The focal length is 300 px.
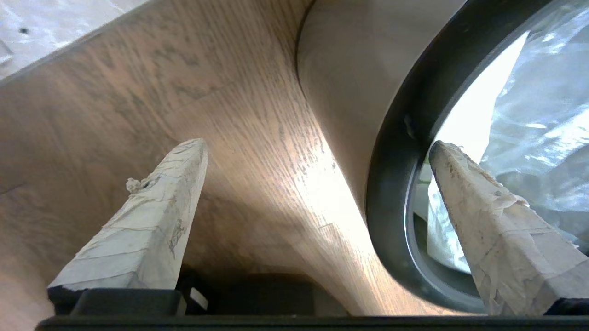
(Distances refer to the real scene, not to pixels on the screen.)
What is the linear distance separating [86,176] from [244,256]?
31.2cm

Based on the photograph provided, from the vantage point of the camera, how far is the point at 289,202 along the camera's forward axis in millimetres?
538

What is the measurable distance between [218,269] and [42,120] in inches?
15.47

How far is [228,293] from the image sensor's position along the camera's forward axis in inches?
23.76

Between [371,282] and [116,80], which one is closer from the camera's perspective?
[116,80]

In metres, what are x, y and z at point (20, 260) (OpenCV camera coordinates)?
(-0.524, 0.180, 0.560)

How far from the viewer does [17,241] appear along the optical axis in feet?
1.765

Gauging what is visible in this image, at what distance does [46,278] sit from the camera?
1.919 feet

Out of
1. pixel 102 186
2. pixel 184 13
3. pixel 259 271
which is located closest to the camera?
pixel 184 13

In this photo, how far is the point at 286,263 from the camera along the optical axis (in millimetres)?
613

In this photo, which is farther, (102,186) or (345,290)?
(345,290)

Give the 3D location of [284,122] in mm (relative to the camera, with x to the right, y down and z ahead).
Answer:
(-19, -69, 466)

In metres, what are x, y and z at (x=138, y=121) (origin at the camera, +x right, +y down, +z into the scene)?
(-0.240, -0.068, 0.448)

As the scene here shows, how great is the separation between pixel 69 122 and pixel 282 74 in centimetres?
32.8

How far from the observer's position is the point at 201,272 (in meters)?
0.607

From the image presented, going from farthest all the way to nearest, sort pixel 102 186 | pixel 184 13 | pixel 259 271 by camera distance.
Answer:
pixel 259 271
pixel 102 186
pixel 184 13

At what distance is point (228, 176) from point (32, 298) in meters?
0.512

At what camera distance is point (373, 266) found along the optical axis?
635 mm

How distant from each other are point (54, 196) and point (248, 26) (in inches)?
17.00

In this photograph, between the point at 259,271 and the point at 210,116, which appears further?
the point at 259,271

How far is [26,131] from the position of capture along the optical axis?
443mm

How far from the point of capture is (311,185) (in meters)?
0.525

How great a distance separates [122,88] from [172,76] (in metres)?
0.077
